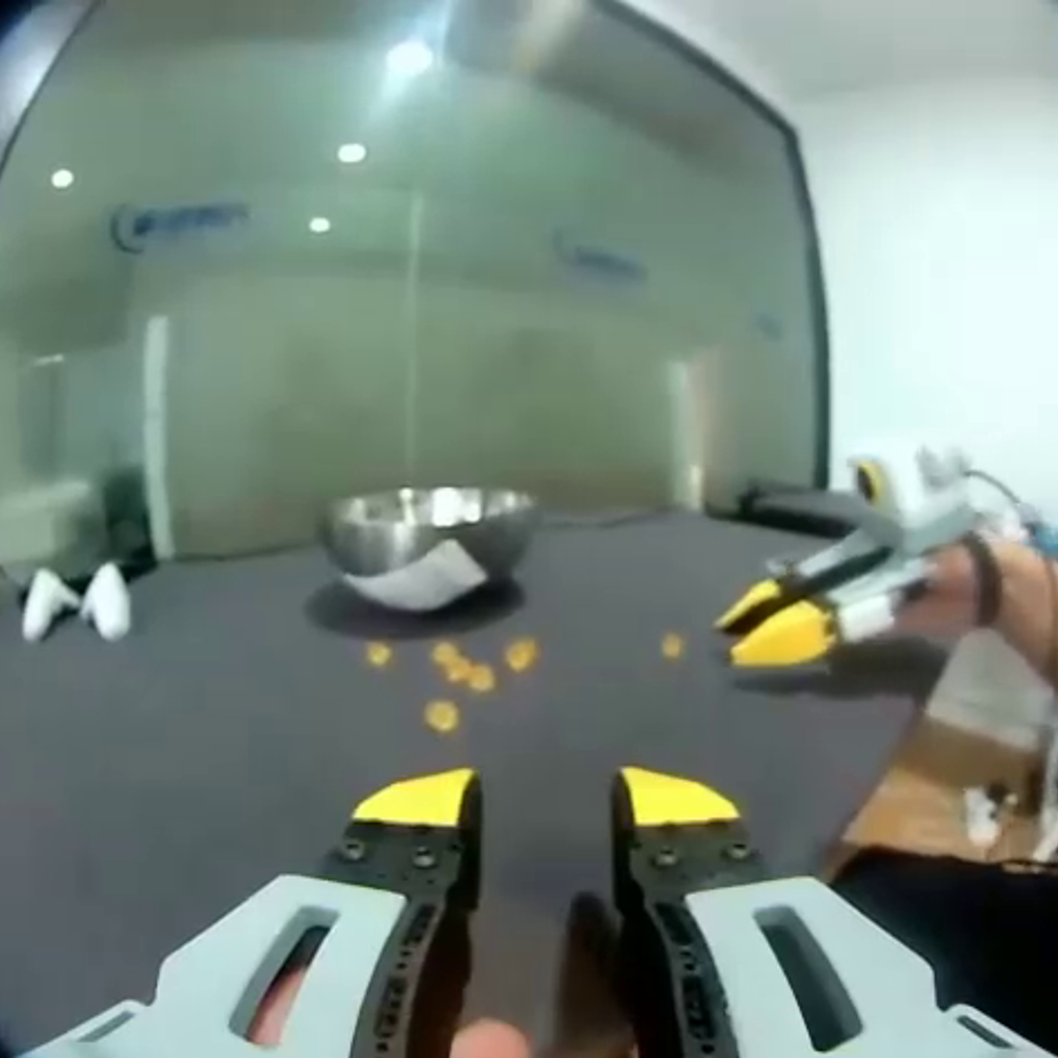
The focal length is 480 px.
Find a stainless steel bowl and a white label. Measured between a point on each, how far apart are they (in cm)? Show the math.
Stainless steel bowl: at (378, 533), depth ~ 32.2 cm
White label: at (448, 573), depth ~ 33.9 cm
Offset in the image plane ~ 5.6 cm
Depth offset = 33.9 - 32.2 = 1.7 cm
Straight-line distance = sqrt(offset in the image plane**2 + depth offset**2) = sqrt(5.6**2 + 1.7**2) = 5.9 cm
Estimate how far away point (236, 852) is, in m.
0.126
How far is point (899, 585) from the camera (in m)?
0.221
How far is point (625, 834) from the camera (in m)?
0.077
